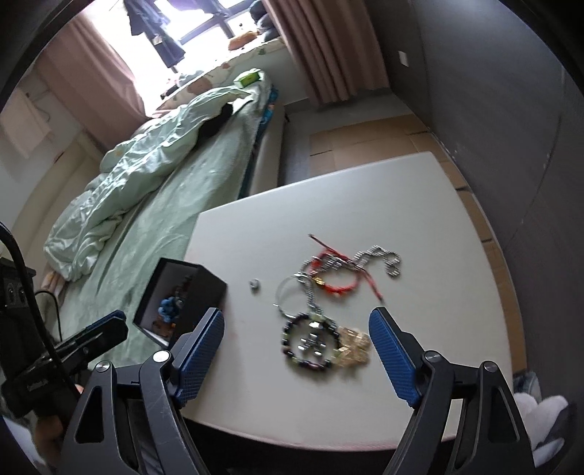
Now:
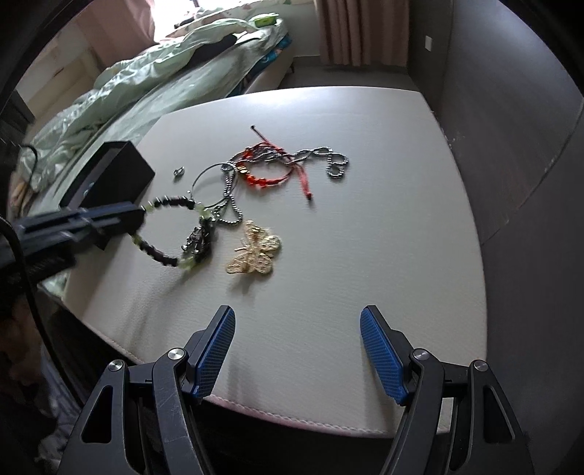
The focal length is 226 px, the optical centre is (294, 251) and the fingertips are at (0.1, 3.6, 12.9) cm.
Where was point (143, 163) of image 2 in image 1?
[216, 279]
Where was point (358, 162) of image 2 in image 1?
[405, 255]
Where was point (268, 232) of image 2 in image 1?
[358, 332]
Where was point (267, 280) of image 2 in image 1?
[367, 366]
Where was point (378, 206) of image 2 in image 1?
[429, 293]
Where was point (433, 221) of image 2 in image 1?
[467, 293]
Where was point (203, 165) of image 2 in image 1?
[278, 277]
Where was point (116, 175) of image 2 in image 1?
[197, 298]
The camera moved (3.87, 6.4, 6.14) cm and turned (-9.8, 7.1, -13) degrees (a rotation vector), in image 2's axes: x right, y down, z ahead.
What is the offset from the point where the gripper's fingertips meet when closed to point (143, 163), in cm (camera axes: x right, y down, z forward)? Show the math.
Same point in image 1: (216, 279)
Lens distortion: too large to triangulate
Estimated depth ≈ 20.0 cm
Right of the camera ≈ -17.2 cm
Down from the camera ≈ -10.1 cm
Offset = (right, down, depth) - fingertips = (-17.2, -10.1, 20.0) - (0.1, 3.6, 12.9) = (-17.3, -13.7, 7.1) cm
Would closing now pinch that exact spot? no
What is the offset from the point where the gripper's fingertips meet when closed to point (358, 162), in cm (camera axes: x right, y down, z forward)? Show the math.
Same point in image 1: (405, 255)
Lens distortion: too large to triangulate
Estimated depth ≈ 17.1 cm
Right of the camera ≈ 5.2 cm
Down from the camera ≈ -7.4 cm
Offset = (right, down, depth) - fingertips = (5.2, -7.4, 17.1) - (0.1, 3.6, 12.9) = (5.1, -11.0, 4.2) cm
Would closing now pinch that exact spot? no
